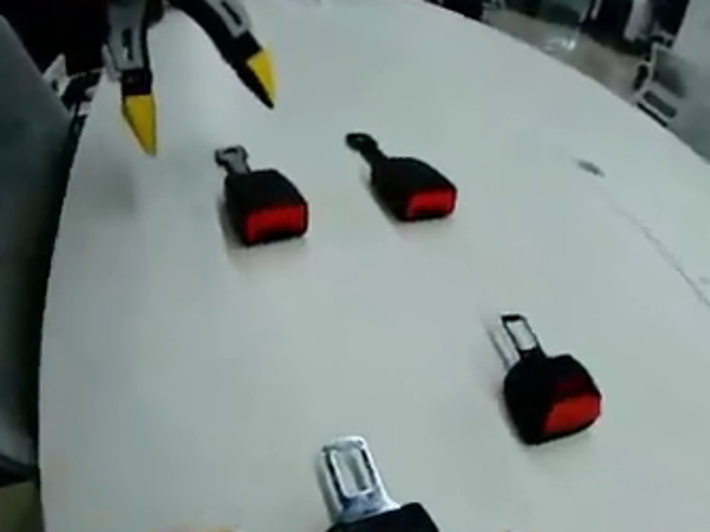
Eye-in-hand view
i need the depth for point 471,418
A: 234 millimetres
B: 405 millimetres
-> A: 234 millimetres
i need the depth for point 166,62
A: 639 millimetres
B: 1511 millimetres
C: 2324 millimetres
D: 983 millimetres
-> A: 639 millimetres
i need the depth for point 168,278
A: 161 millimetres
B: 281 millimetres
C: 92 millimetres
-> B: 281 millimetres
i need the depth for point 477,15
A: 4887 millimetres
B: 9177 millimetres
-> A: 4887 millimetres
